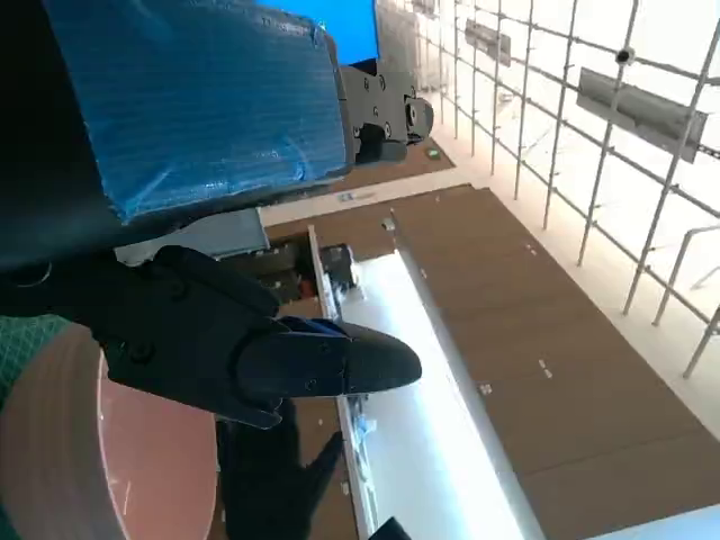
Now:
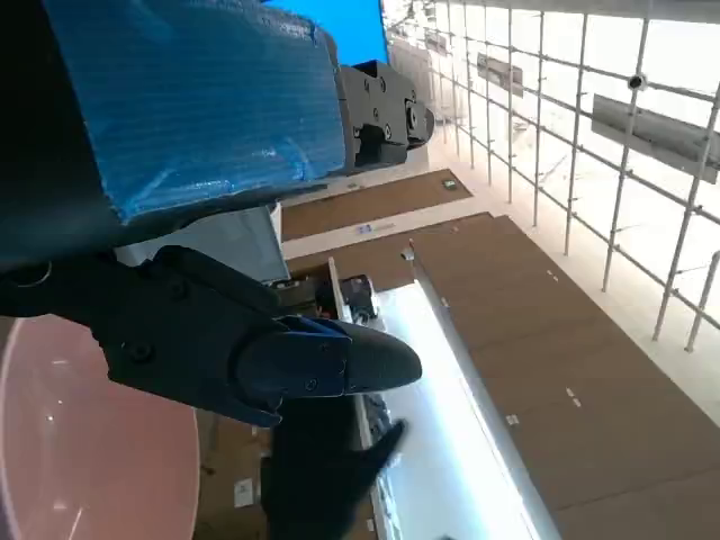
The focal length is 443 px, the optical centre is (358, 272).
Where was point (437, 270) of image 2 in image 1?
[417, 241]
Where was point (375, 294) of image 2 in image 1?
[355, 263]
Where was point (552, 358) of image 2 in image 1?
[527, 330]
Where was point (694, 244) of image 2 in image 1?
[669, 222]
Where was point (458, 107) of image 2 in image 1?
[444, 75]
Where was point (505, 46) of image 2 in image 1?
[495, 12]
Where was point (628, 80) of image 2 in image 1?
[616, 54]
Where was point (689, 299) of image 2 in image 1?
[659, 276]
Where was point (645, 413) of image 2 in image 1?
[611, 384]
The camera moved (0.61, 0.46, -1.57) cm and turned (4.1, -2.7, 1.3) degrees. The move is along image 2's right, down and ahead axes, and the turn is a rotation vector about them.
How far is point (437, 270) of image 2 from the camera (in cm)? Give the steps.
Match in image 1: (417, 241)
Lens distortion: small
Without the rotation = (417, 241) rotated by (-4.1, 2.7, -1.3) degrees = (438, 271)
Shift in x = 438 - 437 = 1 px, too small to triangulate
Depth by eye: about 339.5 cm
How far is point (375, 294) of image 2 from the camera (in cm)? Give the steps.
Match in image 1: (355, 263)
Lens distortion: small
Without the rotation = (355, 263) rotated by (-4.1, 2.7, -1.3) degrees = (376, 295)
Shift in x = 376 - 375 = 1 px, too small to triangulate
Depth by eye: about 345.6 cm
